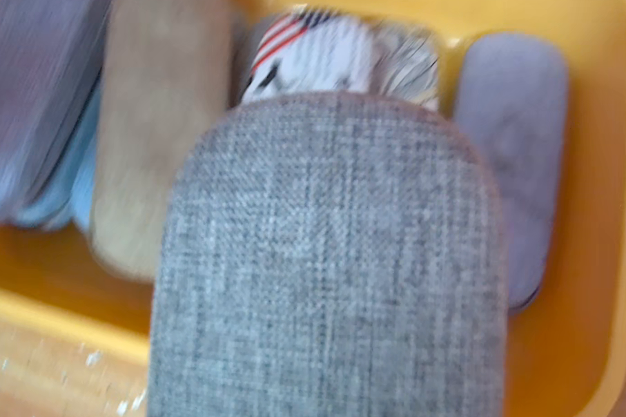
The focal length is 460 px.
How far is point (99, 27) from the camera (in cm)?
26.0
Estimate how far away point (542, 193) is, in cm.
24.3
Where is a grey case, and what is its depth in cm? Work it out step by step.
Position in the image: (324, 313)
Edge pixels: (148, 379), (502, 396)
Apparent size = √((502 − 148)² + (396 − 379)²) = 354 px
Real size ≈ 5.7 cm
Distance = focal length × real size ÷ apparent size = 460 × 5.7 ÷ 354 = 7.4 cm
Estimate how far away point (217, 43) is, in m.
0.247
